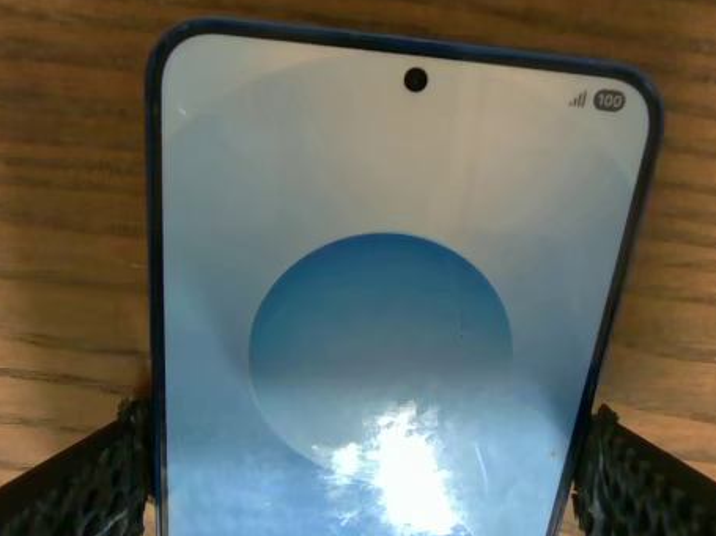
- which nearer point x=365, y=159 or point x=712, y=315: point x=365, y=159
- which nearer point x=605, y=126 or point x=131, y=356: point x=605, y=126
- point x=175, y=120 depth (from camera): 2.8 in
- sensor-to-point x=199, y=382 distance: 3.3 in
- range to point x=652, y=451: 3.0 in
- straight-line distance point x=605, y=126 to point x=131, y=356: 3.4 in
